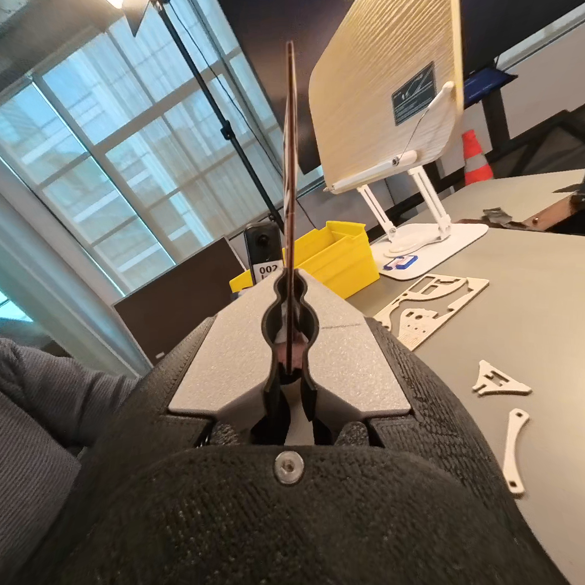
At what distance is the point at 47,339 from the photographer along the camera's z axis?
100.34 inches

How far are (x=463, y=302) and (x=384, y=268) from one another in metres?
0.177

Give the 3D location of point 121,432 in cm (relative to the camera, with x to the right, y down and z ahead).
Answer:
(-4.0, 3.3, 6.0)

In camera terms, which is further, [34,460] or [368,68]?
[368,68]

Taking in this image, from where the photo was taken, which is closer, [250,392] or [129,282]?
[250,392]

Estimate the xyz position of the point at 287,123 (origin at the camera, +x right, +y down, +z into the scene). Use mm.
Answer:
(-3, -99, 147)

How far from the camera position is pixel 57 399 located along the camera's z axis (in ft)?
1.072

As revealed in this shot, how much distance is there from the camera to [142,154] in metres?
2.492

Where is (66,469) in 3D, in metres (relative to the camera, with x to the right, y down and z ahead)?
(-0.260, 0.205, 0.290)

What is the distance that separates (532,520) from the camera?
136 millimetres

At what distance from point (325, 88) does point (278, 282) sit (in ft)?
1.733

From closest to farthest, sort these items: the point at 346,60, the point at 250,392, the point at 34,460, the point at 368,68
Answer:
the point at 250,392
the point at 34,460
the point at 368,68
the point at 346,60

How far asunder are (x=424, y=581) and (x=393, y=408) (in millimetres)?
31

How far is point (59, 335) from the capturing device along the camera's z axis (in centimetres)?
246.4

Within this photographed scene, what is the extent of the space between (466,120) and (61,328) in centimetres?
444.6

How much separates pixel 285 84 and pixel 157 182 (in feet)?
6.433

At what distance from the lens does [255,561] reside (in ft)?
0.129

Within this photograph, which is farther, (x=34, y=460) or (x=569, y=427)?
(x=34, y=460)

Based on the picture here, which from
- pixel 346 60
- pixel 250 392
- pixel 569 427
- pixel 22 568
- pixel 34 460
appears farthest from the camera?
pixel 346 60

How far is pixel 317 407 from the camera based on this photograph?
0.072 metres

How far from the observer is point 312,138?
4.101 feet

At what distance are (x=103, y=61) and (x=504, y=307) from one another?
3415mm

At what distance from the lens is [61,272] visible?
2.520 m
